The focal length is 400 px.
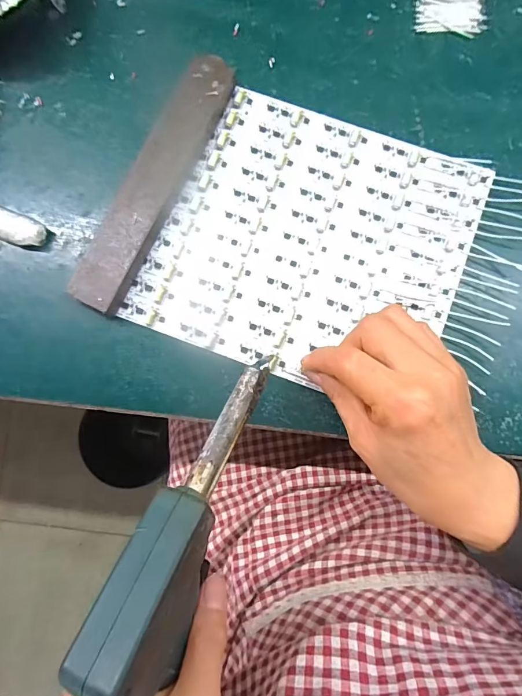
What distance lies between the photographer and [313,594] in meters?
0.311

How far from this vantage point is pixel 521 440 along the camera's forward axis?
27.7cm

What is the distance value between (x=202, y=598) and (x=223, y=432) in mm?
89

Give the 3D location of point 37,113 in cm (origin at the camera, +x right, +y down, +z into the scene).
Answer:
(-17.1, -17.9, 30.5)

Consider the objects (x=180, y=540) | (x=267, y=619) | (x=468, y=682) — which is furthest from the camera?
(x=267, y=619)

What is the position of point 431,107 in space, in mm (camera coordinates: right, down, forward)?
(130, -184, 306)

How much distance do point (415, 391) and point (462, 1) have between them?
1.061 ft

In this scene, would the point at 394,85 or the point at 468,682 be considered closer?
the point at 468,682

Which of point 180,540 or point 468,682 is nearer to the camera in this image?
point 180,540

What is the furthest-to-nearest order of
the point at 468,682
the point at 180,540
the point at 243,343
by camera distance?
the point at 243,343 → the point at 468,682 → the point at 180,540

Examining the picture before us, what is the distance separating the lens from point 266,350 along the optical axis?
28.7cm

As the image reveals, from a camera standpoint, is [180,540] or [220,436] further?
[220,436]

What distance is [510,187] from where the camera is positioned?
0.295 meters

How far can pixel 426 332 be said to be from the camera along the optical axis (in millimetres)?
234

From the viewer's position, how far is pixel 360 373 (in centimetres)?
21.1

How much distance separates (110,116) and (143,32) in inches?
2.88

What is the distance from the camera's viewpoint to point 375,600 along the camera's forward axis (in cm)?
29.0

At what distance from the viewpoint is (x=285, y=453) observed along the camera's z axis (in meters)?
0.390

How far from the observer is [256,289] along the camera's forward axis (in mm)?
290

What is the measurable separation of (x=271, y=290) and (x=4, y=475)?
3.277 feet

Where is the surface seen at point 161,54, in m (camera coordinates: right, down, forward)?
(-0.077, -0.227, 0.309)

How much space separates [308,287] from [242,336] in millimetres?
60

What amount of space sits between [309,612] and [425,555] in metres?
0.100
